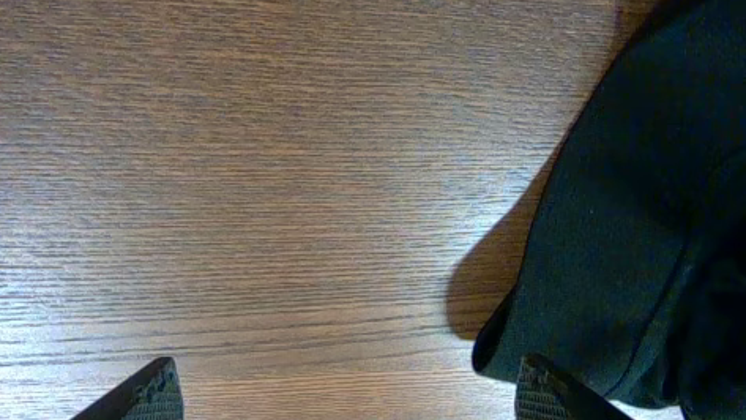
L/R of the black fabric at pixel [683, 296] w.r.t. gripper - right
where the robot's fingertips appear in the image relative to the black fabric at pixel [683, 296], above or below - below
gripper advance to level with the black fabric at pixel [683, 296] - 100 mm
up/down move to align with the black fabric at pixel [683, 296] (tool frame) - 55 mm down
